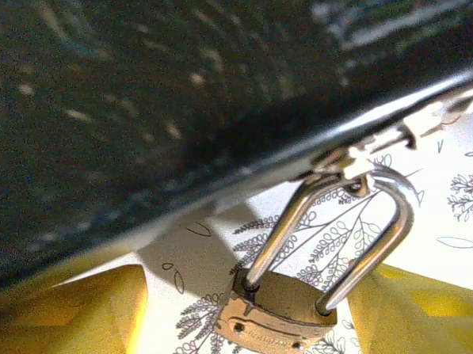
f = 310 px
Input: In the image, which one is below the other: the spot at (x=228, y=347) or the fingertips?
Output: The spot at (x=228, y=347) appears below the fingertips in the image.
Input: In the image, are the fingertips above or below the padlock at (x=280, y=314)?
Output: In the image, the fingertips are above the padlock at (x=280, y=314).
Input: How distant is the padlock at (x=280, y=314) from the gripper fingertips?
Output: The padlock at (x=280, y=314) sits 0.016 m from the gripper's fingertips.
